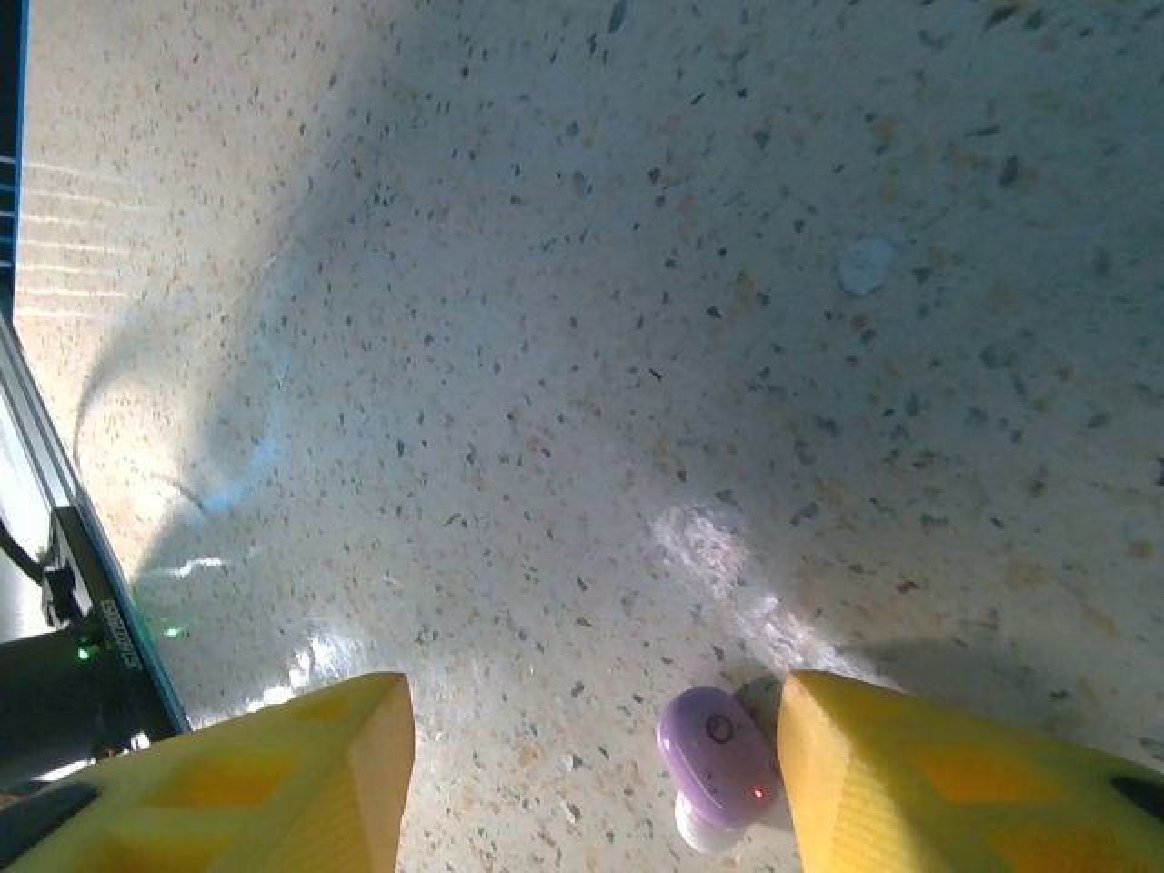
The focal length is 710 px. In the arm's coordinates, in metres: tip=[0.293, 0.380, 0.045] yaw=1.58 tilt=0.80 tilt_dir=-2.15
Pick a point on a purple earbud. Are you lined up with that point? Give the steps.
Purple earbud: at (719, 764)
Where the gripper would land if it went straight down: (725, 642)
Offset right in the image ≈ 0.006 m
Offset up in the image ≈ -0.014 m
Image right, in the arm's axes = (cos(yaw), sin(yaw)) = (cos(1.58), sin(1.58)) = (-0.009, 1.000)
Image up, in the arm's axes = (-sin(yaw), cos(yaw)) = (-1.000, -0.009)
Move = offset right × image right + offset up × image up = 0.006 × (-0.009, 1.000) + (-0.014) × (-1.000, -0.009) = (0.014, 0.006) m
Goal = tip + move = (0.293, 0.380) + (0.014, 0.006) = (0.307, 0.386) m
Length of the move = √(0.014² + 0.006²) = 0.015 m
Lined up (within 0.02 m)? 0.015 < 0.02, so yes
